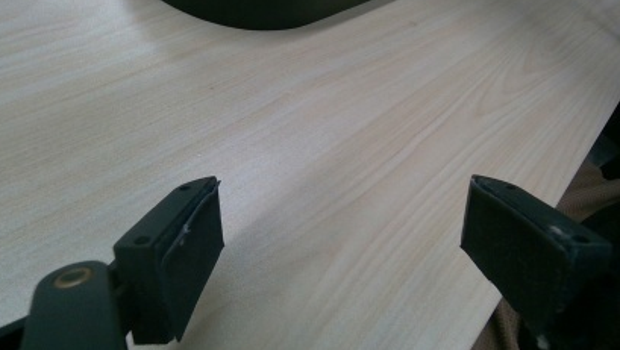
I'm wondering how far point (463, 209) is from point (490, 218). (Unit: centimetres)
Around 9.7 centimetres, point to point.
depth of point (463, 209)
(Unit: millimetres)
I'd estimate 174 millimetres.
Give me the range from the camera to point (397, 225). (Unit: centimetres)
15.9 centimetres from the camera.
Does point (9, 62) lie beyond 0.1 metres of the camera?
yes
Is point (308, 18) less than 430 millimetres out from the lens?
yes
